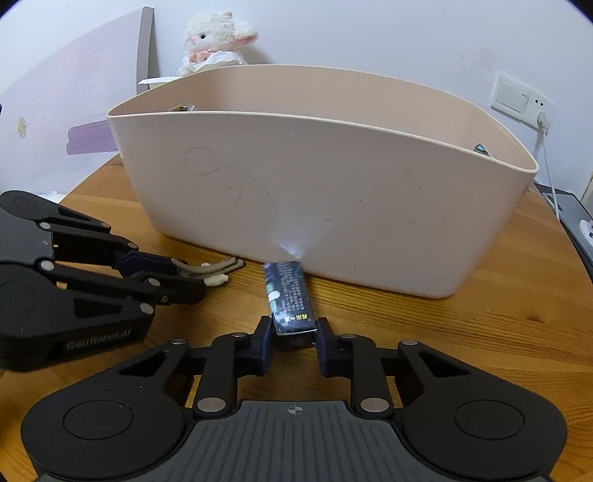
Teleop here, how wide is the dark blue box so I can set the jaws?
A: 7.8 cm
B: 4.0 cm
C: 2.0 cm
C
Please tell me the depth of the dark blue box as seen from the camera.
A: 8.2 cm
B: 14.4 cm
B
